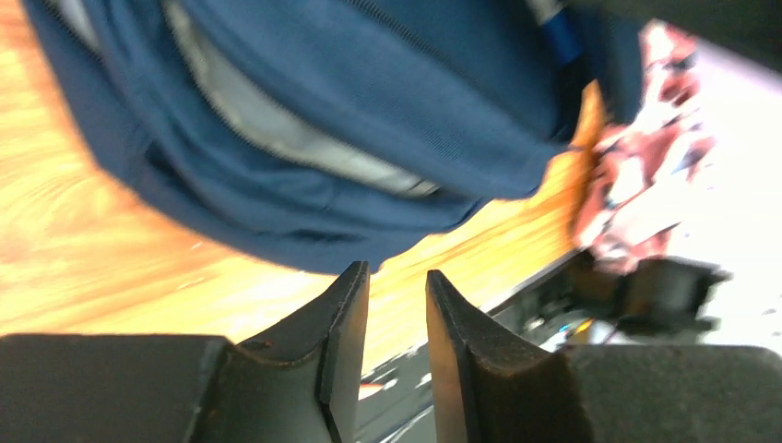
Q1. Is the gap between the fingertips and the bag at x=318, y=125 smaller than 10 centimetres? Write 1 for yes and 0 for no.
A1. 1

